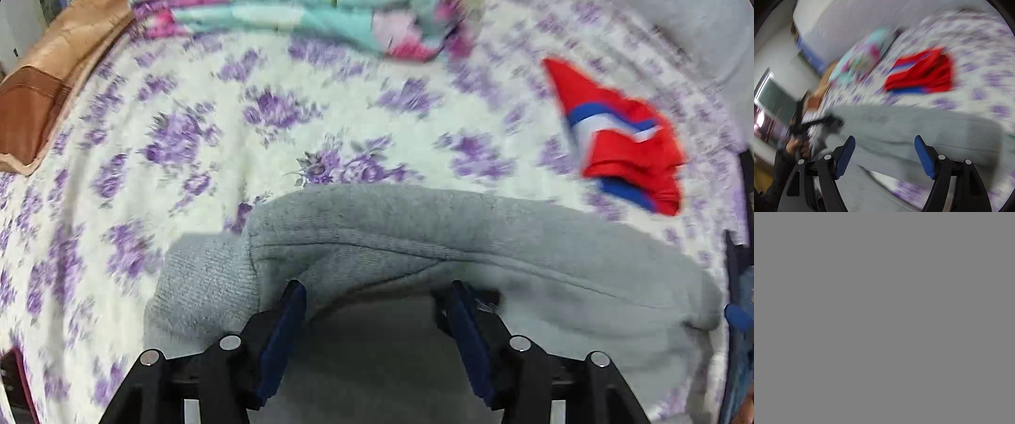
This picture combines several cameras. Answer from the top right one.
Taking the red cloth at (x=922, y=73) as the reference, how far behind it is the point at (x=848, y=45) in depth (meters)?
0.496 m.
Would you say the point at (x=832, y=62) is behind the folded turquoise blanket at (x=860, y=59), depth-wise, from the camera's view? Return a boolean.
True
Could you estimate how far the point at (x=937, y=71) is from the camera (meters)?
0.212 m.
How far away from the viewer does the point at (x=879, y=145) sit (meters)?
0.234 m.
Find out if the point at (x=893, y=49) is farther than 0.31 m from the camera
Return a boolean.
True
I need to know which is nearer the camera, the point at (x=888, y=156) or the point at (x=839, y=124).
The point at (x=888, y=156).
